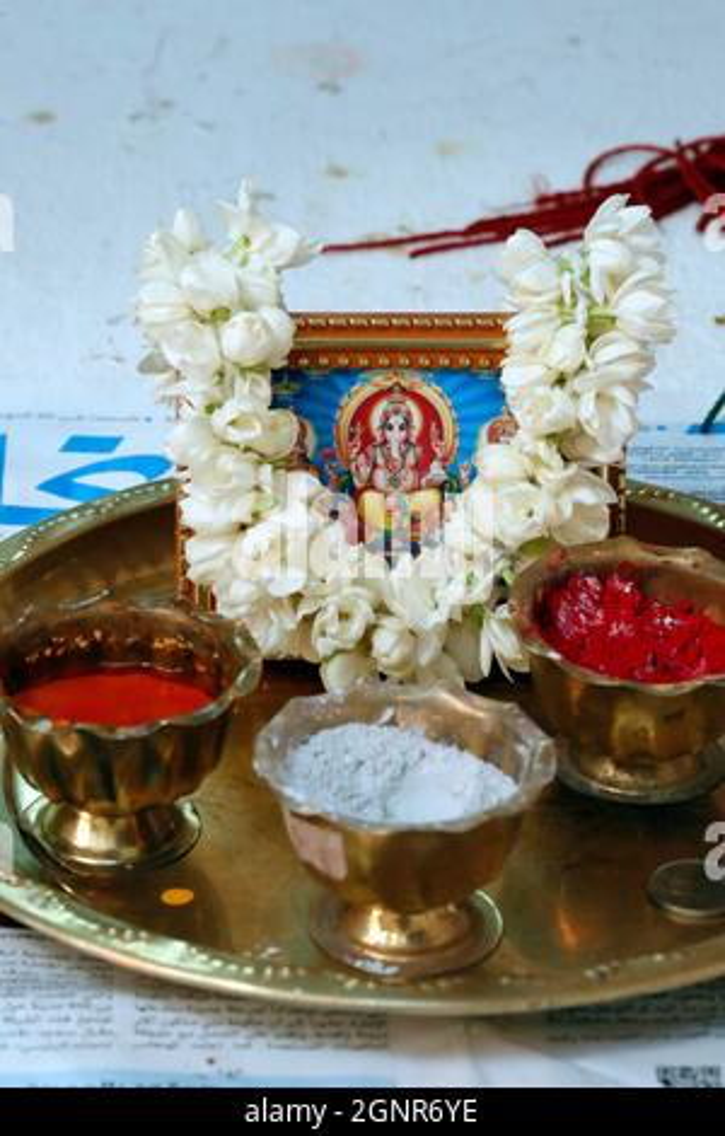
Q1. Distance from the brass bowl @ (x=399, y=864) to the red liquid in bowl @ (x=114, y=697) in cm? Answer in a sentence.
A1. The straight-line distance between the red liquid in bowl @ (x=114, y=697) and the brass bowl @ (x=399, y=864) is 11.2 cm.

Q2. Tell me how far into the scene the brass bowl @ (x=399, y=864) sits, measured from the camera. Measure in cm. Tell me briefly.
A2. The scene depth at the brass bowl @ (x=399, y=864) is 89.4 cm.

Q3. Range to the framed picture of ganesha @ (x=395, y=412) in cm? Answer in a sentence.
A3. The framed picture of ganesha @ (x=395, y=412) has a depth from the camera of 103.8 cm.

Q4. Distance from the jasmine flower garland @ (x=298, y=518) to the white powder in bowl @ (x=392, y=777) in cm? Answer in a sentence.
A4. The white powder in bowl @ (x=392, y=777) and the jasmine flower garland @ (x=298, y=518) sit about 10.3 cm from each other.

Q5. Work out how far pixel (x=663, y=917) is from the framed picture of ganesha @ (x=395, y=412). Measure in cm. Reply in plain English.
A5. Straight-line distance, pixel (x=663, y=917) to the framed picture of ganesha @ (x=395, y=412): 18.7 cm.

Q6. Between pixel (x=155, y=777) and pixel (x=238, y=883), how far is it in cm? Answer in a sentence.
A6. Measured point to point, pixel (x=238, y=883) and pixel (x=155, y=777) are 4.0 cm apart.

Q7. Does the gap between the lens and the white powder in bowl @ (x=392, y=777) exceed 52 cm?
A7. Yes

